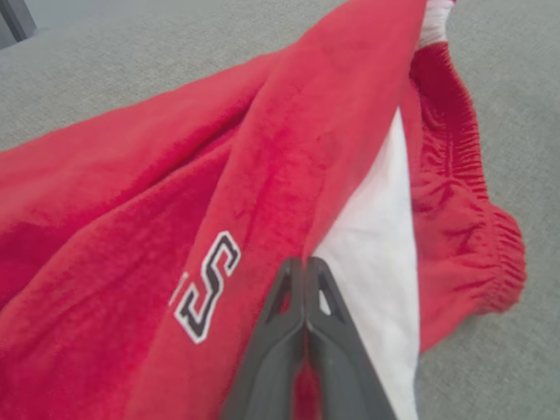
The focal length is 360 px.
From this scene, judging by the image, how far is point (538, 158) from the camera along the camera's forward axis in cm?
22.0

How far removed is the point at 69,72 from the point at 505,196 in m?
0.282

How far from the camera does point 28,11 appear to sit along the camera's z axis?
52.3 cm

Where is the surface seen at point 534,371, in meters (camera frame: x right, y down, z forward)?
(0.105, 0.066, 0.133)

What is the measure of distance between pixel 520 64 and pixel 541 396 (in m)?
0.274

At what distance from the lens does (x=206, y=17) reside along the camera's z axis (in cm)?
32.0

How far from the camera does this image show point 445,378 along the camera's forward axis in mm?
129

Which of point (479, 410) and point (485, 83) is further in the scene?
point (485, 83)

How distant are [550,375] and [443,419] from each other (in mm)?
56

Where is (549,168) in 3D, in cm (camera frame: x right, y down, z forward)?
(17.1, -2.7, 21.5)

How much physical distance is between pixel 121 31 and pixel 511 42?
0.313 meters

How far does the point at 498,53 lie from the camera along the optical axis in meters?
0.301

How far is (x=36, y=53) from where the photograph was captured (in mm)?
272

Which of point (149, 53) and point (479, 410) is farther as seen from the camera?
point (149, 53)

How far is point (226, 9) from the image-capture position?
0.336m

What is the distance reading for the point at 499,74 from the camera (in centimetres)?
27.9

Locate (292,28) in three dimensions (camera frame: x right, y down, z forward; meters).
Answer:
(0.011, -0.148, 0.305)

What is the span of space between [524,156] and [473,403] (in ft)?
0.546

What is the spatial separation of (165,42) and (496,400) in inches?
11.93

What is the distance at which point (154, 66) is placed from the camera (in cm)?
25.6
